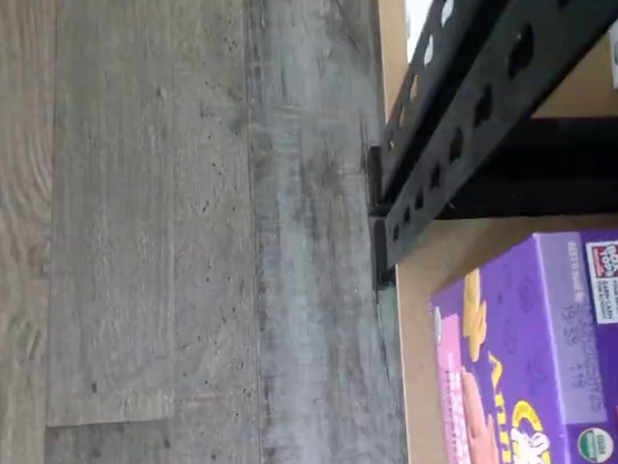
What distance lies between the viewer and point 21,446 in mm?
443

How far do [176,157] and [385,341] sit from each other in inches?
7.90

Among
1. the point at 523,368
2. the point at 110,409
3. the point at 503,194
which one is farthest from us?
the point at 110,409

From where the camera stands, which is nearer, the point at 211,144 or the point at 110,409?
the point at 110,409

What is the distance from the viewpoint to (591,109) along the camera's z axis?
430 mm

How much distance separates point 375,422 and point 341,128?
0.21 meters

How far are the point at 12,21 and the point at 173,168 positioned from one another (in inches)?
6.64

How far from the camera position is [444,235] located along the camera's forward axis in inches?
16.20

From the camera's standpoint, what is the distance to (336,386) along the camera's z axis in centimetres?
46.0

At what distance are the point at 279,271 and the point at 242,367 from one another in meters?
0.07

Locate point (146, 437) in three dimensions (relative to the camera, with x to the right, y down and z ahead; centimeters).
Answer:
(-10.8, 13.7, 44.6)

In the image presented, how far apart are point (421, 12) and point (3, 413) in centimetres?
36.6

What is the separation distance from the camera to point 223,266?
0.48m

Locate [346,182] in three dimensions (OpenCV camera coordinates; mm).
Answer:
(28, -37, 495)

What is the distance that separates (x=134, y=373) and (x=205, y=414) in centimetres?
5.6

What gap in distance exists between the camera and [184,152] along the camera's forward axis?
0.49 meters

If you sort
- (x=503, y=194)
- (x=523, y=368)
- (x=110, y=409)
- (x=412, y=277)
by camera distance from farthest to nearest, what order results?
1. (x=110, y=409)
2. (x=412, y=277)
3. (x=503, y=194)
4. (x=523, y=368)

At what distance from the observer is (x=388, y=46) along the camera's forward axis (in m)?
0.44

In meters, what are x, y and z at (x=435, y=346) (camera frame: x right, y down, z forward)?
(0.074, 0.067, 0.395)

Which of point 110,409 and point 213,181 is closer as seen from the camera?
point 110,409

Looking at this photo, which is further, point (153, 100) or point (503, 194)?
point (153, 100)

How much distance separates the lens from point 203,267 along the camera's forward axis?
0.47m

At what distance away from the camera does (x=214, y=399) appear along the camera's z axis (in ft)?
1.49
